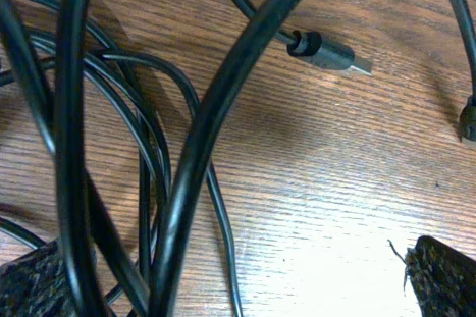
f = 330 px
How far off are the gripper fingertips from the black USB plug at x=314, y=48? Tell me briefly.
About 6.8 cm straight-line.
how much to move the arm left or right and up or down so it lines up with the small dark plug at x=475, y=122
Tell me briefly.
Adjust 8.7 cm to the right and 1.9 cm up.
would 10 cm of forward travel leave the gripper short of the small dark plug at x=475, y=122
Yes or no?
no
